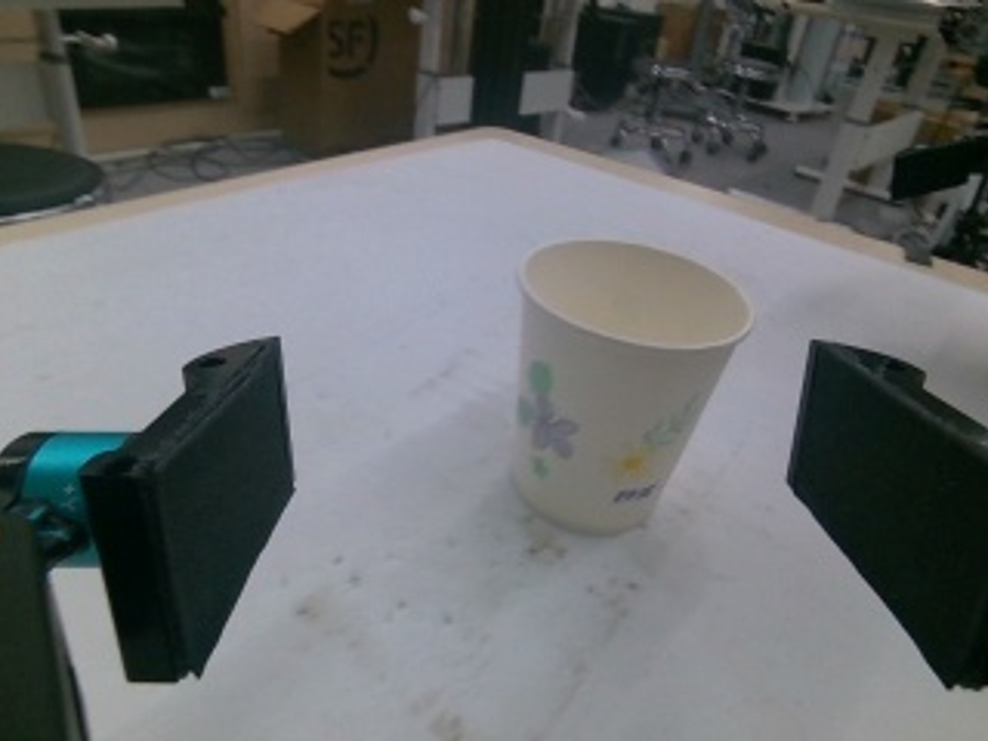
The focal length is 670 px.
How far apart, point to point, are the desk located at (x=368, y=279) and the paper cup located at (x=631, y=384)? 21.5 cm
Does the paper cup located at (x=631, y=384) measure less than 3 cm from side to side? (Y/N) N
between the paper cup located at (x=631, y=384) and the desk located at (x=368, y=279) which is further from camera The desk
